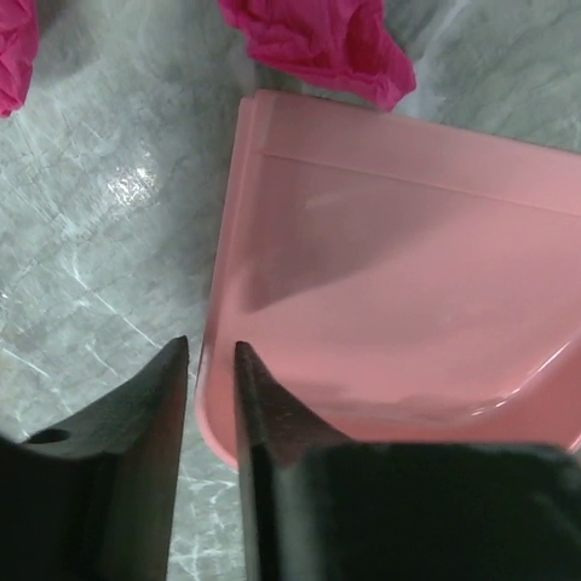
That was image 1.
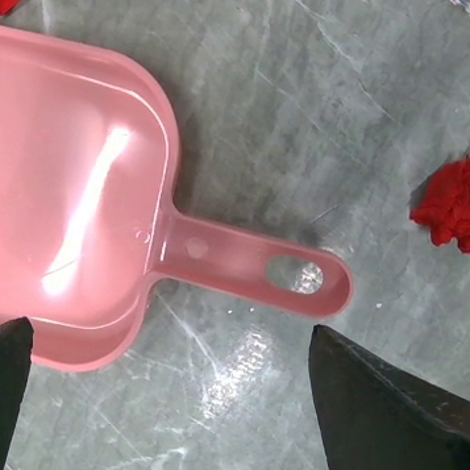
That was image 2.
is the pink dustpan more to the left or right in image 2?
left
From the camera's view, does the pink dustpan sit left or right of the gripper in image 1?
right
